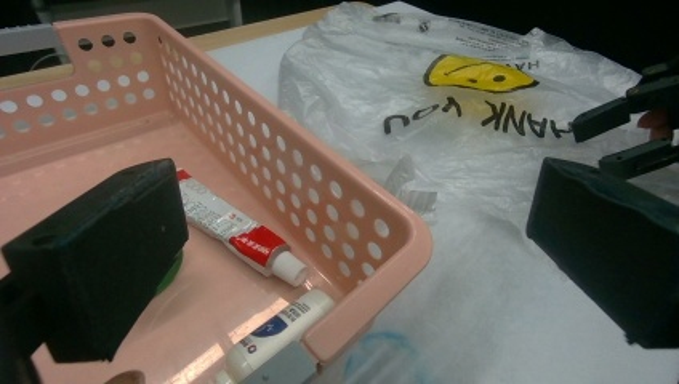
> For pixel (140, 66) and pixel (224, 229), how much farther from the camera is the first? Report lengths in millimeters. Roughly is fine. Answer in JSON.
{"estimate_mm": 72}
> Is pixel (495, 149) less than 220 millimetres from the camera? Answer in JSON.
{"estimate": false}
> Between pixel (15, 184) and pixel (343, 64), what's closest to the camera? Answer in JSON.
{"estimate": "pixel (15, 184)"}
> How far is pixel (343, 64) to pixel (138, 199)? Report lengths in millimeters. Roughly is fine. Answer in JSON.
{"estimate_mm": 378}
> What's the camera's distance to pixel (138, 199)? Report lengths in millimeters. Roughly is fine. Answer in JSON.
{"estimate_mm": 69}
> Work out how far pixel (423, 308) is from the camera's viewpoint. Report lengths in millimeters. Roughly is fine. Answer in JSON.
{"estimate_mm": 201}
